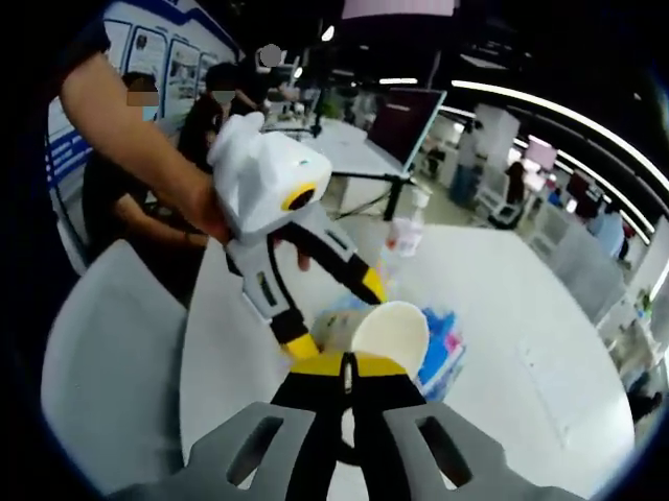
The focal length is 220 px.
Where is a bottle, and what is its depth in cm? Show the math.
Pixel: (405, 235)
Opposite edges: (387, 237), (416, 248)
Size in the image = √((416 − 387)² + (248 − 237)²) = 31 px
Real size ≈ 5.4 cm
Depth = focal length × real size ÷ size in the image = 220 × 5.4 ÷ 31 = 38.3 cm
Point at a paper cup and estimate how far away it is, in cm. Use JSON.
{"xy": [389, 329], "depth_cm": 13.6}
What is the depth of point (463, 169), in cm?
284.1
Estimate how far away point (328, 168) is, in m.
0.136
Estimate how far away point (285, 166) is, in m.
0.115
